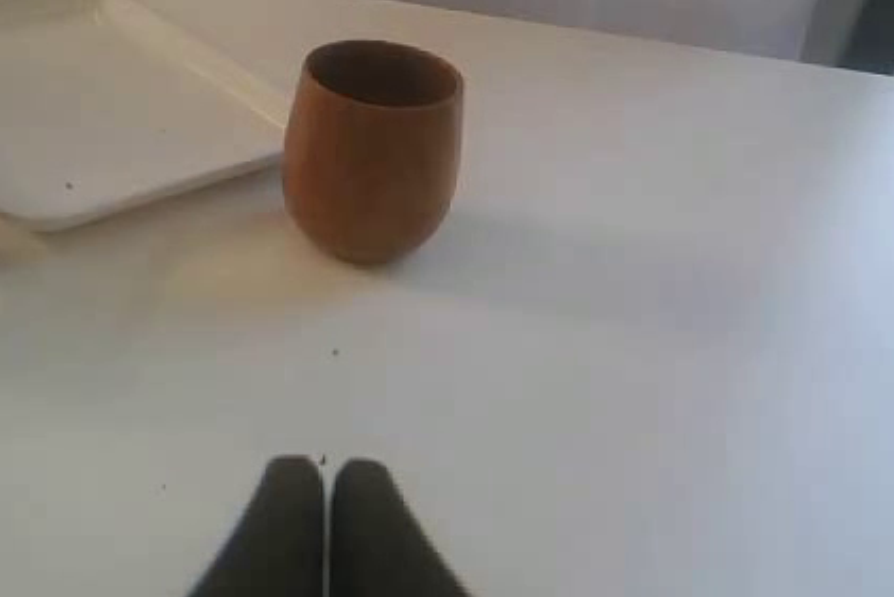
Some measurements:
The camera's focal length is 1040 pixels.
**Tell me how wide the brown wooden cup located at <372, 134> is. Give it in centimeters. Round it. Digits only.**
7

